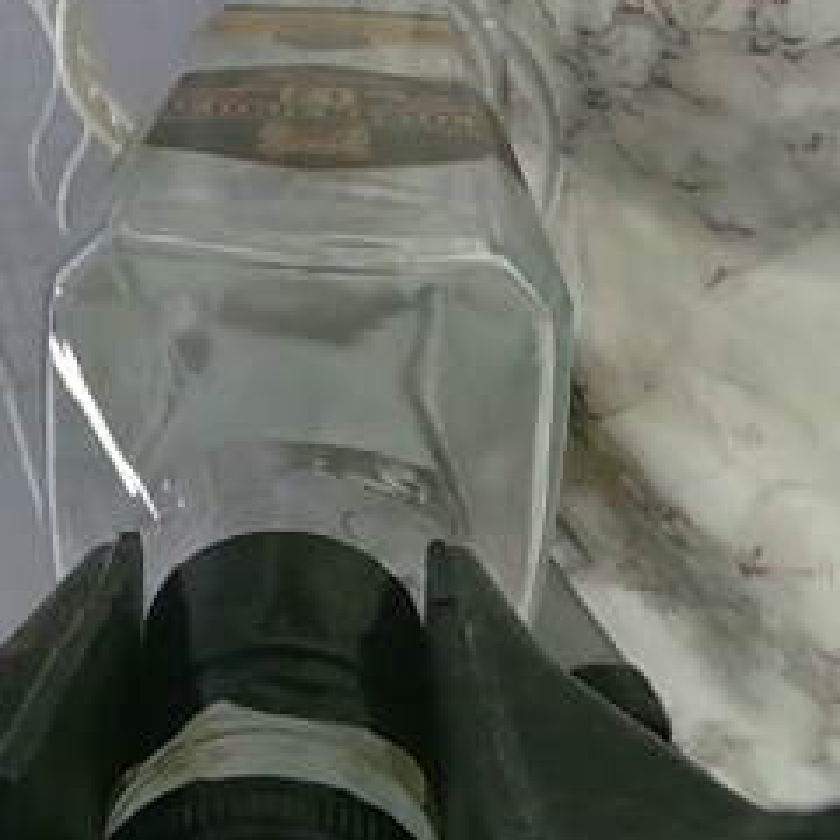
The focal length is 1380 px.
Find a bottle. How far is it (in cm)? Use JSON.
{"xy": [309, 327], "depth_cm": 17.9}
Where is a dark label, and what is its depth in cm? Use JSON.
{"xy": [302, 113], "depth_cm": 22.1}
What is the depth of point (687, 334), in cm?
31.1
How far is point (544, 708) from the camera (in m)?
0.098
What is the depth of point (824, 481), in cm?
27.3
